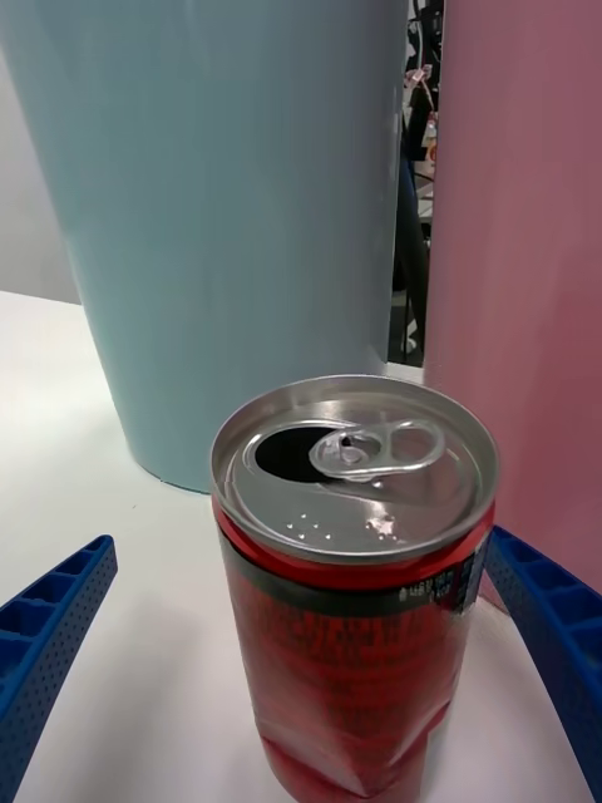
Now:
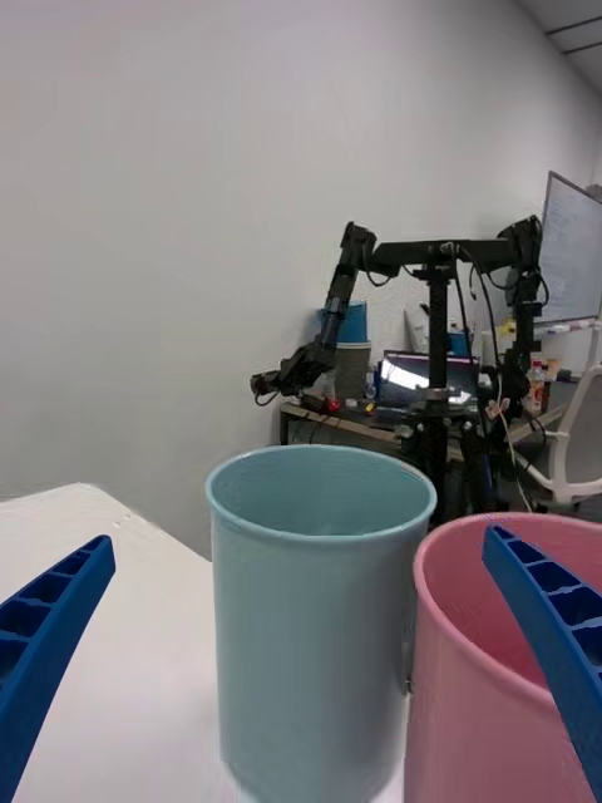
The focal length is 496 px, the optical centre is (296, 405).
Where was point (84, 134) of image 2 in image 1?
out of view
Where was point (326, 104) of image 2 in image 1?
out of view
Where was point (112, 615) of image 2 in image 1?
out of view
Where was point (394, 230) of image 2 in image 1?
out of view
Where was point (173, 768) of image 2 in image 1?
[63, 493]
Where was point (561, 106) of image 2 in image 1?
out of view
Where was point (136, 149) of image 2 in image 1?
out of view
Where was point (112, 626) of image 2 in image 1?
out of view
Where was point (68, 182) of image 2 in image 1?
out of view
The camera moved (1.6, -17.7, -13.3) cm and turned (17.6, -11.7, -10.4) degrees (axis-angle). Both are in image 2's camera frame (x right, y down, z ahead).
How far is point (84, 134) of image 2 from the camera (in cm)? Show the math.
Match in image 1: out of view, so can't triangulate
Estimated depth ≈ 128.0 cm
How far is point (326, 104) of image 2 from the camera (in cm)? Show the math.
Match in image 1: out of view, so can't triangulate
Estimated depth ≈ 187.1 cm
